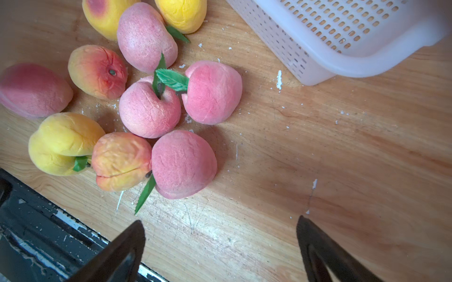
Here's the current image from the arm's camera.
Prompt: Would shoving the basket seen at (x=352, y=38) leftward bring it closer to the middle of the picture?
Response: yes

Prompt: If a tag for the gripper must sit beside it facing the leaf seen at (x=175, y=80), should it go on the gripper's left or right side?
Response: left

